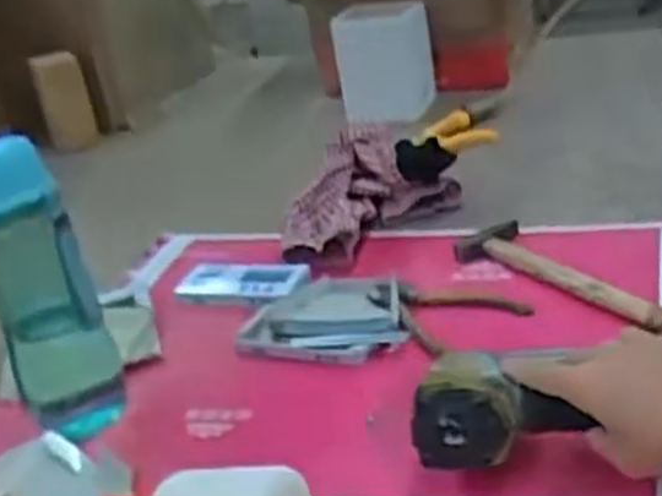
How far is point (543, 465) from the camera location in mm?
641

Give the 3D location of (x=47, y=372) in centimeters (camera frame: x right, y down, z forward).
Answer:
(-22.7, 10.1, 80.1)

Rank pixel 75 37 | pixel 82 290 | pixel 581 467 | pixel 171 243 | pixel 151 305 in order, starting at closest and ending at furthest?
pixel 581 467
pixel 82 290
pixel 151 305
pixel 171 243
pixel 75 37

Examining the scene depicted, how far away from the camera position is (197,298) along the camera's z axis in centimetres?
93.3

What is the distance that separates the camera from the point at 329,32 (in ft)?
4.428

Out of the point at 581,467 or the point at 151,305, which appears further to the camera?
the point at 151,305

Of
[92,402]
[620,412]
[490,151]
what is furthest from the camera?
[490,151]

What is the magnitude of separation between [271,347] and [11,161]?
268mm

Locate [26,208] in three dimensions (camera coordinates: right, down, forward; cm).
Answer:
(-21.5, -2.8, 70.6)

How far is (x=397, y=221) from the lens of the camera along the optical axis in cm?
102.9

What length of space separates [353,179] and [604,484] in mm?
538

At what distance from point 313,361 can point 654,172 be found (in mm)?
554

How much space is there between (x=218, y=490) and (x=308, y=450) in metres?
0.136

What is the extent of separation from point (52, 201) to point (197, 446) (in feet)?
0.711

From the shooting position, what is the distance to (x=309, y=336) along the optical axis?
0.840 meters

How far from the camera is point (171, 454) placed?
2.396 ft

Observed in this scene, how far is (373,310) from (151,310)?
22.2cm

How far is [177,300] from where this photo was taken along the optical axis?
0.935 meters

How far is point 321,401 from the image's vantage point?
757 mm

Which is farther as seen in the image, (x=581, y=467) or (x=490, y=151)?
(x=490, y=151)

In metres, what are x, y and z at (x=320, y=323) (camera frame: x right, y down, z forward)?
(-0.008, 0.068, 0.857)

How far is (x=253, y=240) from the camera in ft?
3.466

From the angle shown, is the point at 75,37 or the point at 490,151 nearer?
the point at 490,151
